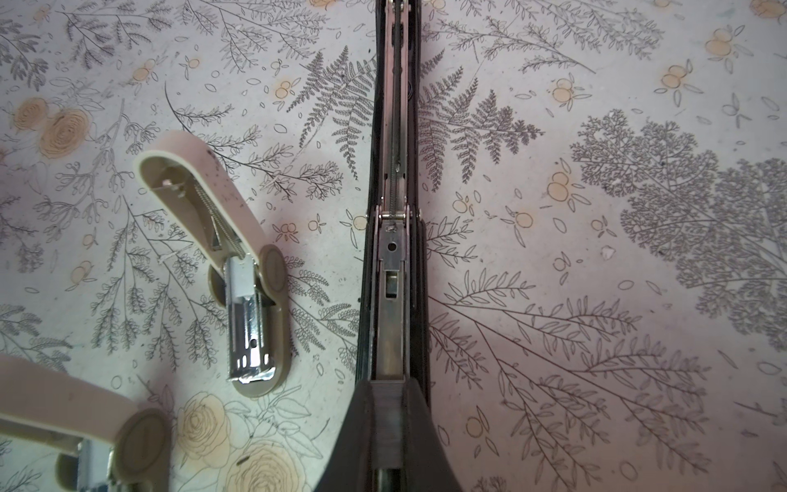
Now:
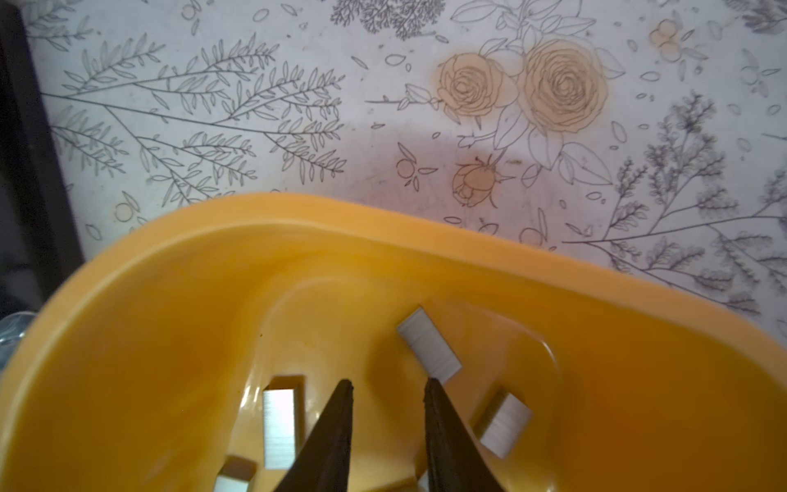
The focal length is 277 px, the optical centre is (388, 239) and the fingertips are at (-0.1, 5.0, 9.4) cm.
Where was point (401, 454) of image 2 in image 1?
out of view
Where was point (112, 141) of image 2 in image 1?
[475, 355]
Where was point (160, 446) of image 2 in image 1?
out of view
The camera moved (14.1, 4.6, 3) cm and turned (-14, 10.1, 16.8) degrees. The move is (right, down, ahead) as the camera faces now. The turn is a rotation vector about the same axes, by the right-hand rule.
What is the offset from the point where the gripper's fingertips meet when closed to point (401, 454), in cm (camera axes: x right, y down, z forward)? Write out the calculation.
In image 1: out of view, so can't triangulate
Depth: about 10.9 cm
Right of the camera: about 0.5 cm
Down from the camera: about 8.0 cm
From the fingertips = (right, down, depth) - fingertips = (0.5, 8.0, 10.9) - (-0.1, 5.0, 9.4) = (0.6, 3.0, 1.5) cm
Between the fingers? no
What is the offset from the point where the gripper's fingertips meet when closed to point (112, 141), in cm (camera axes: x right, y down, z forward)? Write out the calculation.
In image 1: (475, 355)
Lens distortion: small
With the camera's turn undone = (475, 355) rotated by (14, -10.1, -16.8) degrees = (438, 259)
Shift in x = 438 - 112 = 326 px
Pixels from centre = 438 - 388 = 50 px
Depth = (focal length * move right - pixels from centre * move ahead) / shift = (277 * 14.1 - 50 * 3) / 326 = (3905.7 - 150) / 326 = 3755.7 / 326 = 11.5 cm
Right of the camera: about -11.6 cm
Down from the camera: about -3.8 cm
From the fingertips = (right, down, depth) - fingertips = (-11.6, -3.8, 11.5) - (-0.1, 5.0, 9.4) = (-11.5, -8.8, 2.1) cm
Between the fingers? no
